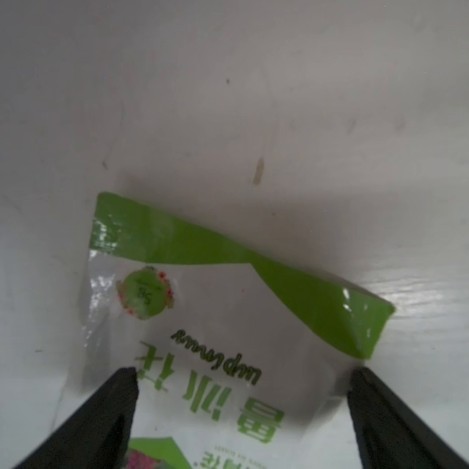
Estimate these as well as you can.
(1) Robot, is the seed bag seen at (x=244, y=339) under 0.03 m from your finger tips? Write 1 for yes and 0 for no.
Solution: 1
